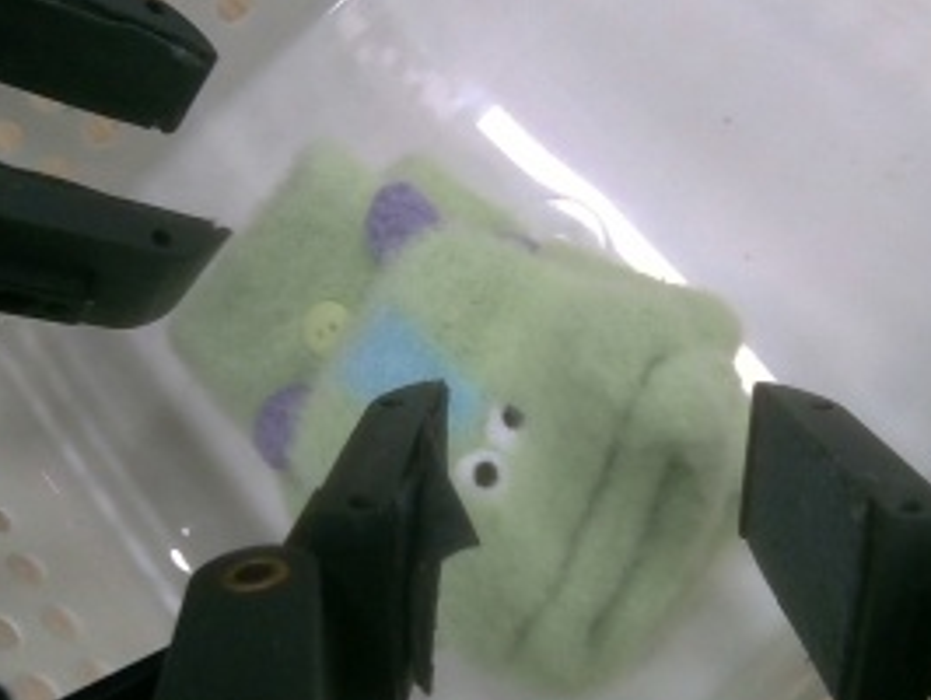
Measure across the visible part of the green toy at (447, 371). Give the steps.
Real span ≈ 11.0 cm
Endpoints: (253, 228), (706, 563)
Span in the image = √((706 - 253)² + (563 - 228)²) = 563 px
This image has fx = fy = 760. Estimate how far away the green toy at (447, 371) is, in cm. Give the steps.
Depth = focal length · real span / span in the image = 760 · 11.0 / 563 = 14.8 cm
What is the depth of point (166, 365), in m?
0.195
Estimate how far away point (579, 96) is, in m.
0.193
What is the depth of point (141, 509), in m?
0.189
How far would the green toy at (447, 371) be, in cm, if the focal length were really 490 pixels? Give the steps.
Depth = focal length · real span / span in the image = 490 · 11.0 / 563 = 9.6 cm
